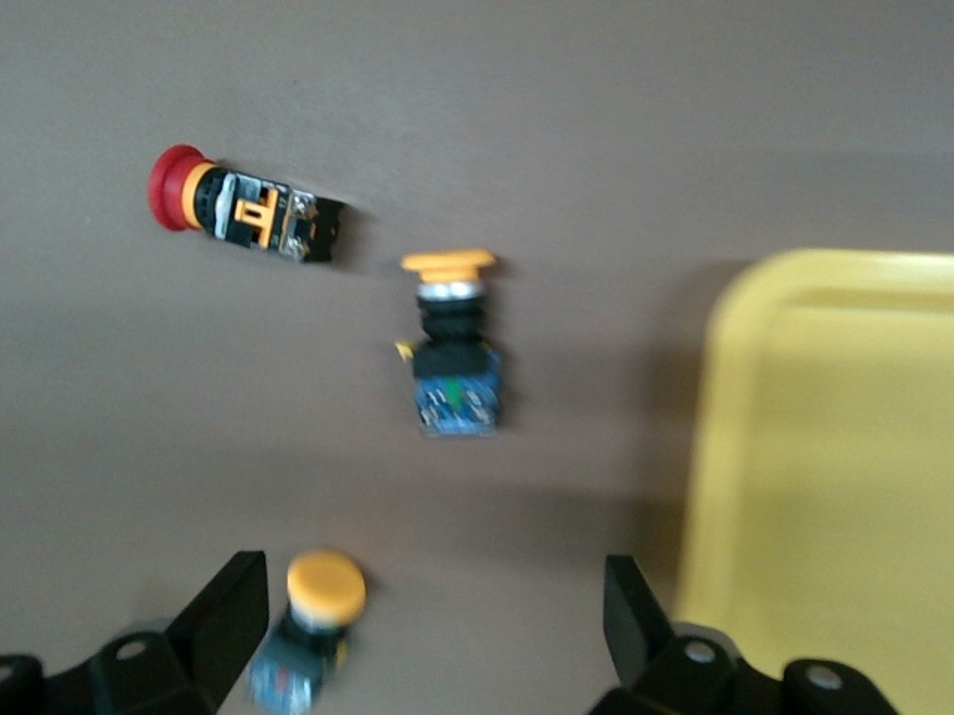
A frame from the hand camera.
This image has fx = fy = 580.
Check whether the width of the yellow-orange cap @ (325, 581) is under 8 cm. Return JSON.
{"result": true}
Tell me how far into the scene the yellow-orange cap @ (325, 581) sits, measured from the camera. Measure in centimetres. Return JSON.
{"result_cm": 28.6}
